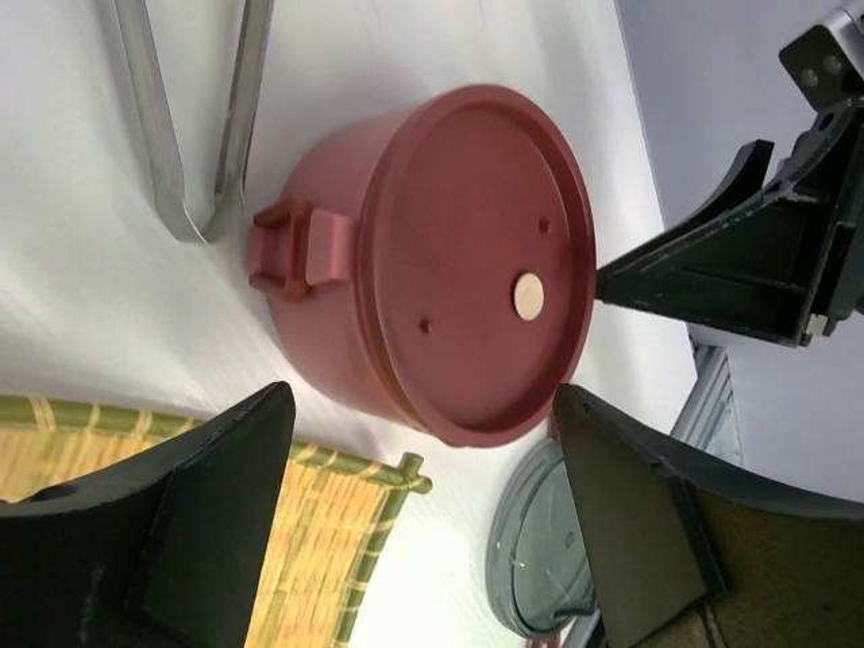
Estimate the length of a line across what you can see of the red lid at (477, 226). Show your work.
Real span ≈ 13.8 cm
Edge pixels: (477, 87), (477, 444)
Span in the image = 444 - 87 = 357 px
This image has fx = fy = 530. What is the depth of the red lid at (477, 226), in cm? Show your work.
Depth = focal length * real span / span in the image = 530 * 13.8 / 357 = 20.5 cm
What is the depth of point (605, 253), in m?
0.412
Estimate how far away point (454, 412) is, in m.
0.209
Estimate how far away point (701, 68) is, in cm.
45.3
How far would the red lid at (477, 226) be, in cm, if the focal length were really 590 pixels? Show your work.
Depth = focal length * real span / span in the image = 590 * 13.8 / 357 = 22.8 cm
